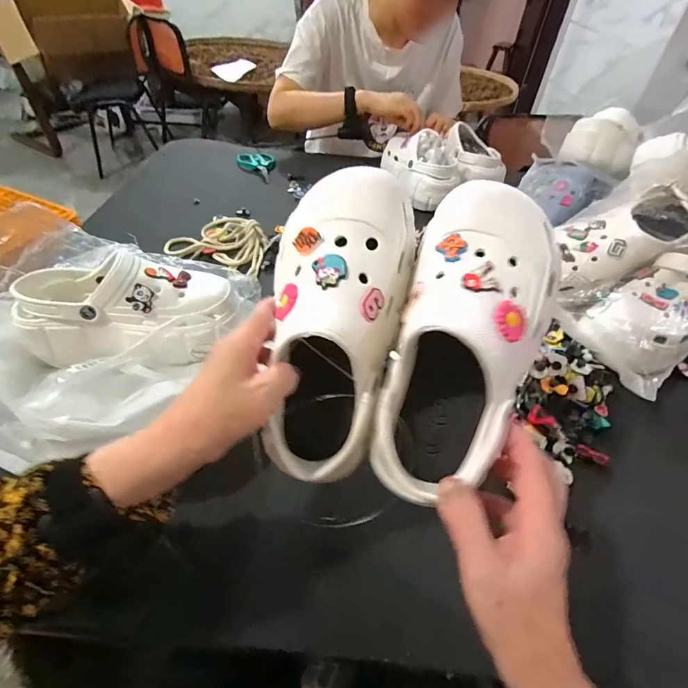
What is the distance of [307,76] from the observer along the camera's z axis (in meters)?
0.91

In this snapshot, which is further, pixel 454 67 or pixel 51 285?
pixel 454 67

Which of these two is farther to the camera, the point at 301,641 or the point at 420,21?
the point at 420,21

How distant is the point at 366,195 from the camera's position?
11.08 inches

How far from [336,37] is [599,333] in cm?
89.8

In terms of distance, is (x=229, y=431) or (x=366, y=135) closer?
(x=229, y=431)

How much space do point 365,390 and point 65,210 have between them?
1821 millimetres

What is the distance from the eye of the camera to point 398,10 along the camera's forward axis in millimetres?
924

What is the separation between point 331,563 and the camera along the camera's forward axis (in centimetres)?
36.2

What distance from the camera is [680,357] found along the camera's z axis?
505 millimetres

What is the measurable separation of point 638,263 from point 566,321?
0.13m

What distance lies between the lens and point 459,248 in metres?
0.28

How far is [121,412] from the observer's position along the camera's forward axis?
0.33 metres

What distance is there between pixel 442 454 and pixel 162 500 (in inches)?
8.01

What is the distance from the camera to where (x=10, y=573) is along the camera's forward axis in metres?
0.21

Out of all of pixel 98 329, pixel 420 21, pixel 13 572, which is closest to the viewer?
pixel 13 572

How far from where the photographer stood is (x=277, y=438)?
0.30 m

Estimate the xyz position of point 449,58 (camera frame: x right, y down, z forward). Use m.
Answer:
(0.282, -0.762, 1.037)

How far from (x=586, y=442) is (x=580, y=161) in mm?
553

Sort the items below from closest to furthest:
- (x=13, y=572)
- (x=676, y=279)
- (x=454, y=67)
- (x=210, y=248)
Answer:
1. (x=13, y=572)
2. (x=676, y=279)
3. (x=210, y=248)
4. (x=454, y=67)

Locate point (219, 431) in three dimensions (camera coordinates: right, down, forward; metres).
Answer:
(-0.078, 0.055, 0.244)

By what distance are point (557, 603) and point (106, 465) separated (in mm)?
268

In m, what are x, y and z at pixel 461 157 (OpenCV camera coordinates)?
(0.248, -0.393, 0.819)
